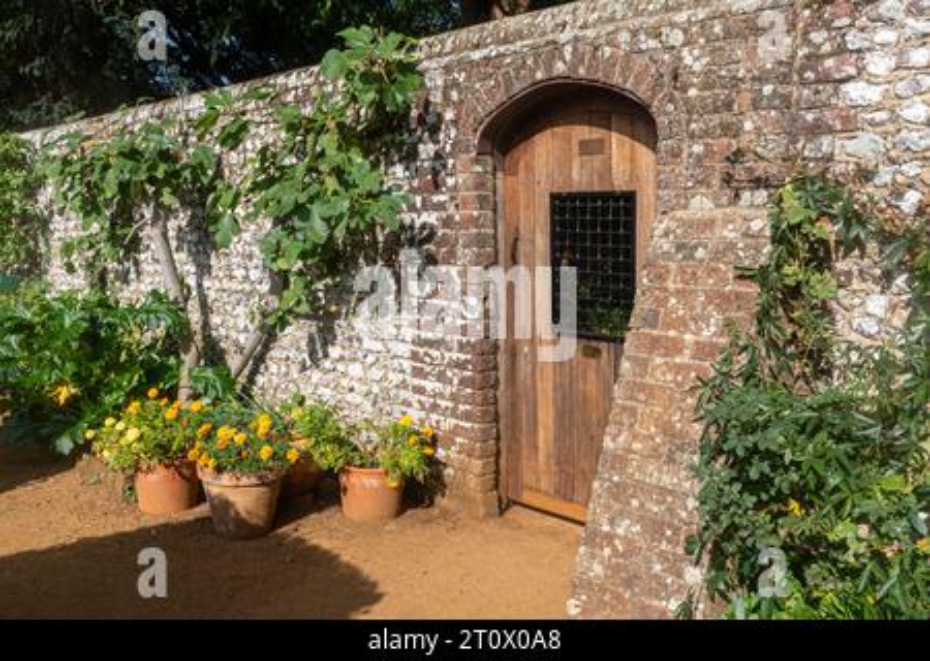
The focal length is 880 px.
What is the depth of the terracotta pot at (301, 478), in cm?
599.2
